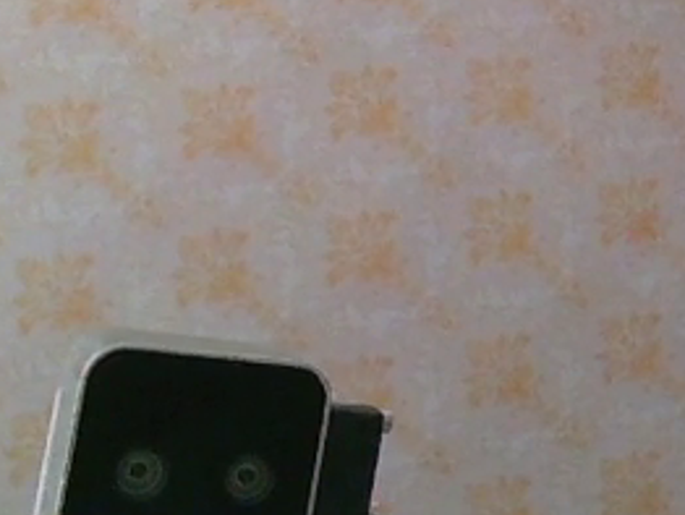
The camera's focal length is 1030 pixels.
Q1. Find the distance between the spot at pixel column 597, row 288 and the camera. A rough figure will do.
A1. Close to 69 cm.

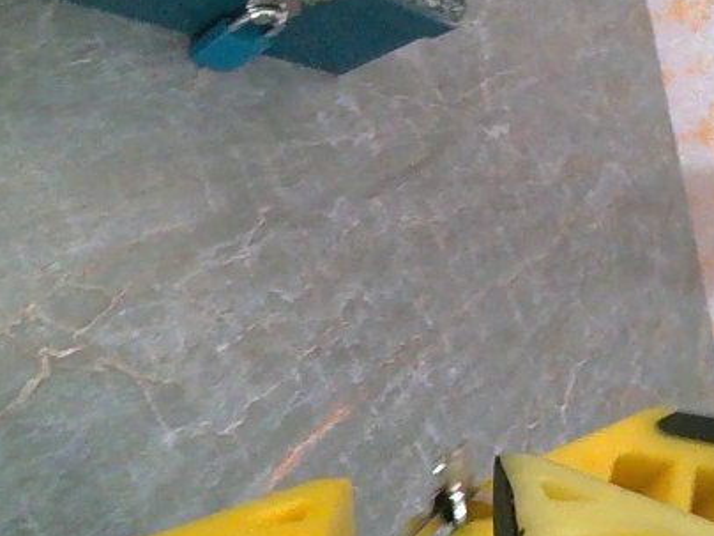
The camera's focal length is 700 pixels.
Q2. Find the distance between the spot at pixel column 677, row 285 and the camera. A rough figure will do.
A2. Close to 65 cm.

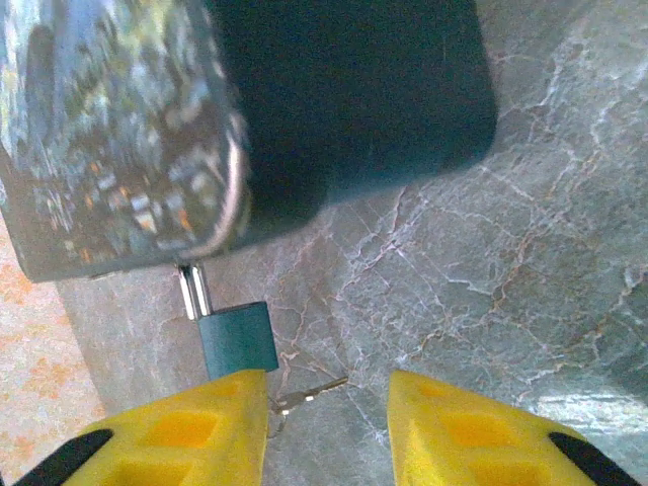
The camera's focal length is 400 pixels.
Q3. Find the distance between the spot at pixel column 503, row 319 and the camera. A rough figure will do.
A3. Close to 10 cm.

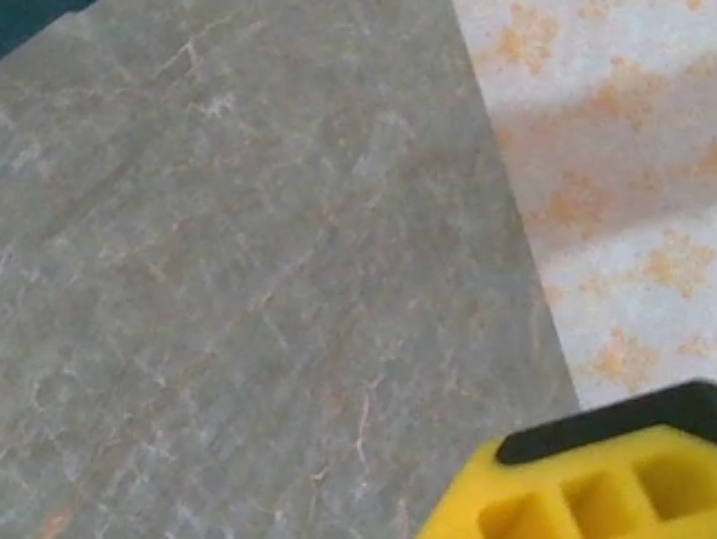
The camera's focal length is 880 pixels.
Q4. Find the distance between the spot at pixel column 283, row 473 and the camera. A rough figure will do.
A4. Close to 41 cm.

